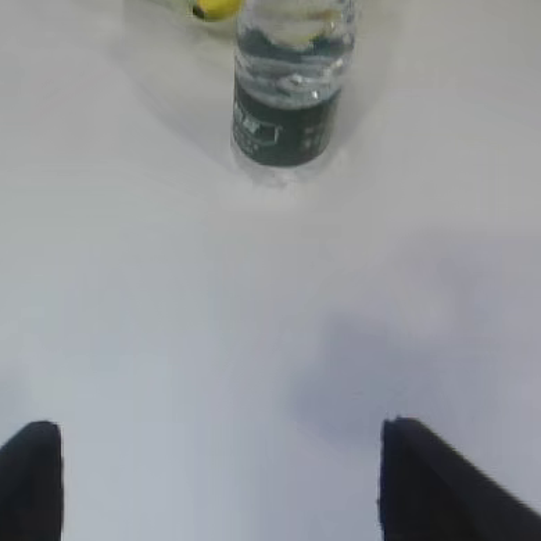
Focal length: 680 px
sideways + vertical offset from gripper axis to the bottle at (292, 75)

right: 1.4 inches; up: 2.0 inches

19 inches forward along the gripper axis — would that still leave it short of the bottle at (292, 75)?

no

